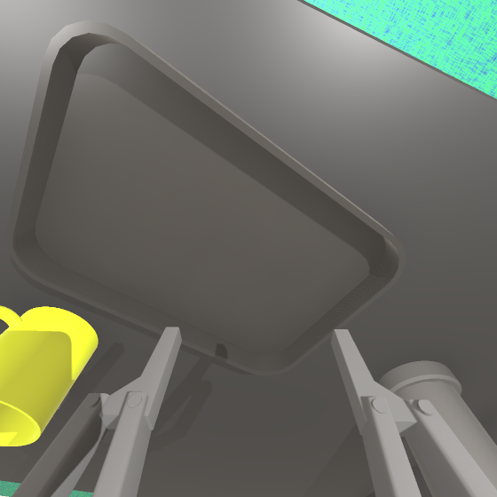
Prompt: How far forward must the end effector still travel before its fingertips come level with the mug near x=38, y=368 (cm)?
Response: 4.3

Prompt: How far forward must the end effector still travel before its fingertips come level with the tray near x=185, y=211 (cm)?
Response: 10.2

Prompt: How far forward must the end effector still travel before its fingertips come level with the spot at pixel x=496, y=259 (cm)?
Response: 11.1

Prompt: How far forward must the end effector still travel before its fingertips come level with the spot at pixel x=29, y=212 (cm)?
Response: 8.8

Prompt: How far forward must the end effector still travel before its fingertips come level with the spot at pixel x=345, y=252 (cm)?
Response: 10.5

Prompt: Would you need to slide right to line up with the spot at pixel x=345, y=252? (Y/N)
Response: Y.

